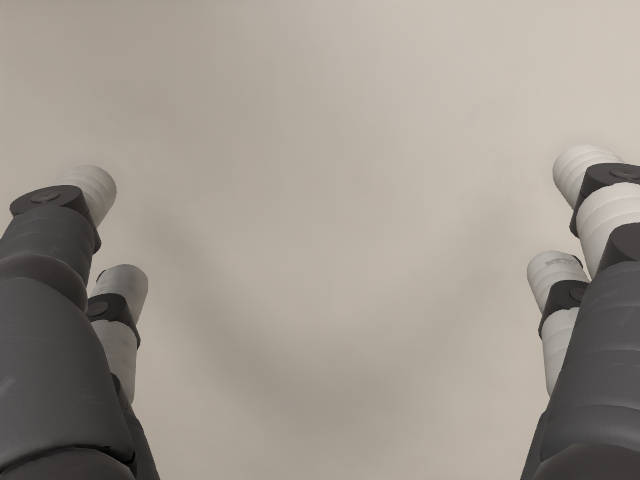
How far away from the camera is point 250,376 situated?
9.47 inches

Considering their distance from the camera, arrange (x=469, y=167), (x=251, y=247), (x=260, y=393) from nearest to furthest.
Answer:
(x=469, y=167), (x=251, y=247), (x=260, y=393)

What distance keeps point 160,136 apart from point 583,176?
14.6cm

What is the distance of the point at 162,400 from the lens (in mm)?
254

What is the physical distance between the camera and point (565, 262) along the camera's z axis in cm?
13.3

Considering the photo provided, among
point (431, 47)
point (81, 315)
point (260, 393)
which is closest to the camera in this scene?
point (81, 315)

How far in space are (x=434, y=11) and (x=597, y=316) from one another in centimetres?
12.0

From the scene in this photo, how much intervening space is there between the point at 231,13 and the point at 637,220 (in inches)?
5.25

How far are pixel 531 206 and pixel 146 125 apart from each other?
0.163 m

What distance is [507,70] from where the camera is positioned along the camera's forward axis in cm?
15.1

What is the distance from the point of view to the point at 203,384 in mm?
245

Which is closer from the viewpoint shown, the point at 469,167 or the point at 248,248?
the point at 469,167

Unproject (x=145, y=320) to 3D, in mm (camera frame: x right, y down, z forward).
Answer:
(-92, 42, 219)

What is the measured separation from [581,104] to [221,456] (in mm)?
288

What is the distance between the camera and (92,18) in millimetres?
145

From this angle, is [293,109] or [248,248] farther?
[248,248]

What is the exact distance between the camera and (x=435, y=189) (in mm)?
176

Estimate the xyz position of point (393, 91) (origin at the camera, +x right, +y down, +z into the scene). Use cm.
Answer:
(2.7, -5.5, 15.5)

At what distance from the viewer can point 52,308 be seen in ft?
0.218

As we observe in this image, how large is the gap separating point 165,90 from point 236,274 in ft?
0.288

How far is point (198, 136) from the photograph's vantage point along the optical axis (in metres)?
0.166

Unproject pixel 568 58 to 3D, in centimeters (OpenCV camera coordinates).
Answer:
(8.8, -6.5, 14.8)
